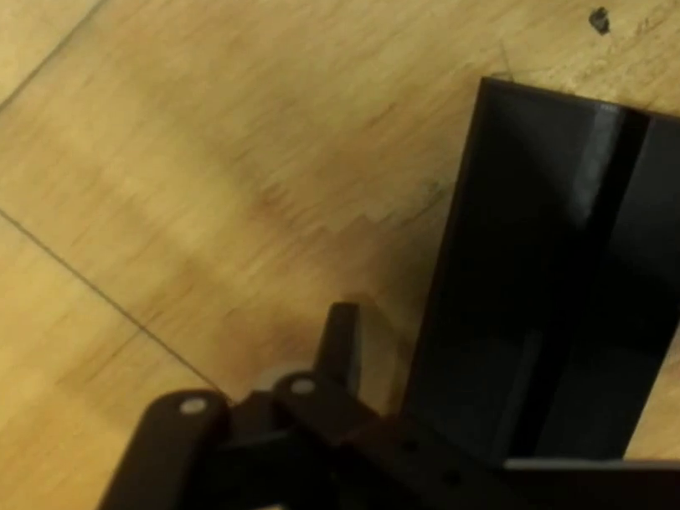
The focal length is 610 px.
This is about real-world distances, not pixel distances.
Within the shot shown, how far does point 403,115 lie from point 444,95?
0.037ft

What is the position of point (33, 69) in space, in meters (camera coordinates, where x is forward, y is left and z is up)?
(0.154, 0.072, 0.044)

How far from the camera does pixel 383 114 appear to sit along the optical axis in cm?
15.1

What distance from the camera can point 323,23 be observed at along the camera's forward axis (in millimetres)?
144

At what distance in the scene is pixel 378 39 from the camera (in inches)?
5.66

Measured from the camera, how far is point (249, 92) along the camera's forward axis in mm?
152

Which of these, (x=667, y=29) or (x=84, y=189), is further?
(x=84, y=189)

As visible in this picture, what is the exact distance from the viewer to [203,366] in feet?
0.606

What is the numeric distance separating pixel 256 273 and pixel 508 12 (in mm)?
93

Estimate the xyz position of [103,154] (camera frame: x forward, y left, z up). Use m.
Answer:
(0.161, 0.059, 0.025)

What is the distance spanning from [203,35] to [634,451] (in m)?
0.171

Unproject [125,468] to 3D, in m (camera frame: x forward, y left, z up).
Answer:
(0.096, 0.031, -0.032)

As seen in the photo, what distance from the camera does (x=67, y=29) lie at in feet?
0.491

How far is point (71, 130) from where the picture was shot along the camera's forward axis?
0.522 feet

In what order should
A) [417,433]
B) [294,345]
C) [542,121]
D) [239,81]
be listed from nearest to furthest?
[417,433]
[542,121]
[239,81]
[294,345]

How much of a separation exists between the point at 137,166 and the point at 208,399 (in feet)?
0.245

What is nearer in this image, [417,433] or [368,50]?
[417,433]

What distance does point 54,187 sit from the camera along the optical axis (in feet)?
0.543

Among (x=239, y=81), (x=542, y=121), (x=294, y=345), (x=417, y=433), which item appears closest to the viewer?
(x=417, y=433)

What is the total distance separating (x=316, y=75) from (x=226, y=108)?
0.024 meters

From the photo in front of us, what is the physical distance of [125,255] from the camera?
0.172 m

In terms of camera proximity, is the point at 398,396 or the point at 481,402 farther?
the point at 398,396

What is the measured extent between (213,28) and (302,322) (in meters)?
0.080
